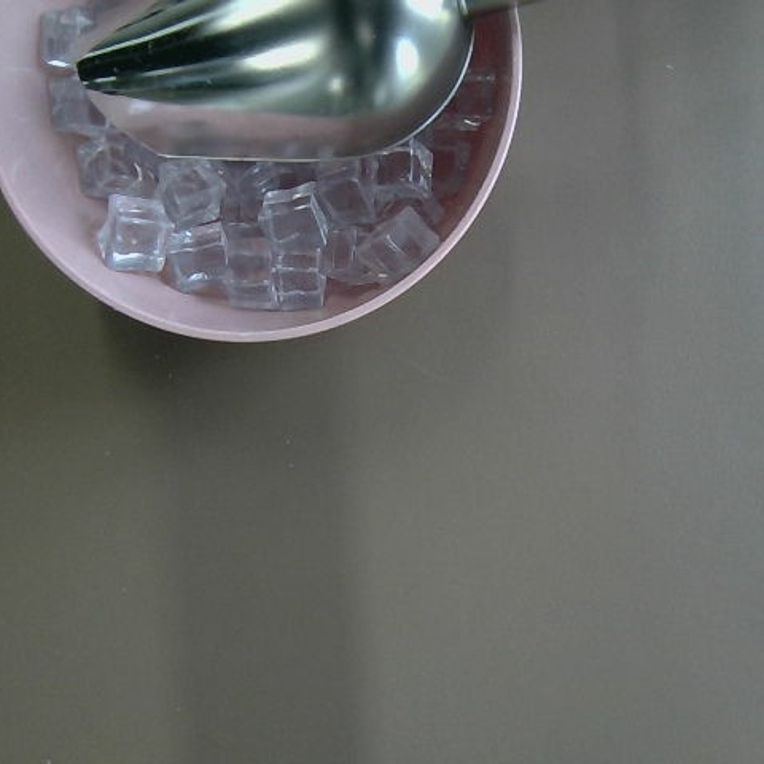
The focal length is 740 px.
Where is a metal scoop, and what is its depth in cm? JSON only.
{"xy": [202, 78], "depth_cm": 26.5}
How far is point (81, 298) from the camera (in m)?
0.36
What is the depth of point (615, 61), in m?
0.36
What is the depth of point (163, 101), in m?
0.27
